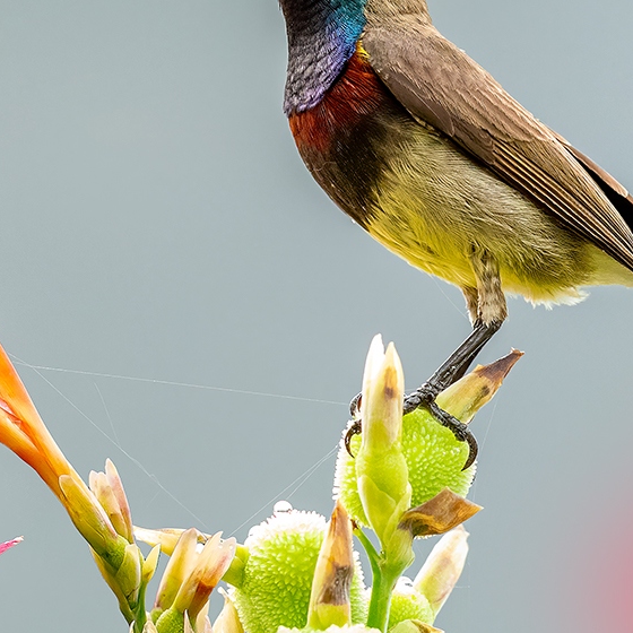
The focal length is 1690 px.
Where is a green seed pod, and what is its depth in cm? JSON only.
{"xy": [421, 466], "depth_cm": 21.7}
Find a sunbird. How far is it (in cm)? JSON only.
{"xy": [440, 126], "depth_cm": 26.2}
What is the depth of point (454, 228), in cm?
26.2
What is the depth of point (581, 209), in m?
0.259
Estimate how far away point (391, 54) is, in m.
0.264
